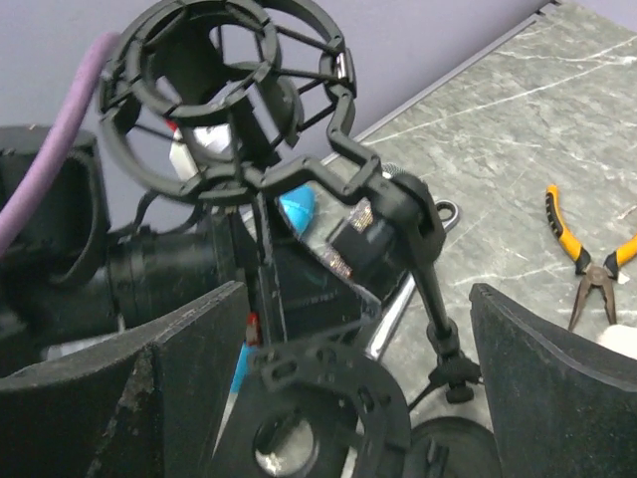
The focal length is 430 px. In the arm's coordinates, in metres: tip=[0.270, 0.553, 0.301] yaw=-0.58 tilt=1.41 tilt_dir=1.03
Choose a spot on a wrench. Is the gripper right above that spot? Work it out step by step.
Wrench: pixel (390, 321)
Going straight down, the gripper lands at: (440, 413)
Error right in the picture ≈ -0.043 m
Error up in the picture ≈ 0.089 m
Picture right, in the arm's axes = (cos(yaw), sin(yaw)) = (cos(-0.58), sin(-0.58)) = (0.836, -0.548)
Picture up, in the arm's axes = (-sin(yaw), cos(yaw)) = (0.548, 0.836)
Move = error right × picture right + error up × picture up = -0.043 × (0.836, -0.548) + 0.089 × (0.548, 0.836) = (0.013, 0.098) m
Goal = tip + move = (0.270, 0.553) + (0.013, 0.098) = (0.283, 0.651) m
Length of the move = √(0.013² + 0.098²) = 0.099 m
Lined up (within 0.02 m)? 0.099 ≥ 0.02, so no
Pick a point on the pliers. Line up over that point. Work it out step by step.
Pliers: pixel (598, 274)
Going straight down, the gripper lands at: (440, 413)
Error right in the picture ≈ 0.157 m
Error up in the picture ≈ 0.116 m
Picture right, in the arm's axes = (cos(yaw), sin(yaw)) = (cos(-0.58), sin(-0.58)) = (0.836, -0.548)
Picture up, in the arm's axes = (-sin(yaw), cos(yaw)) = (0.548, 0.836)
Move = error right × picture right + error up × picture up = 0.157 × (0.836, -0.548) + 0.116 × (0.548, 0.836) = (0.195, 0.011) m
Goal = tip + move = (0.270, 0.553) + (0.195, 0.011) = (0.465, 0.564) m
Length of the move = √(0.195² + 0.011²) = 0.195 m
Already lined up (within 0.02 m)? 0.195 ≥ 0.02, so no
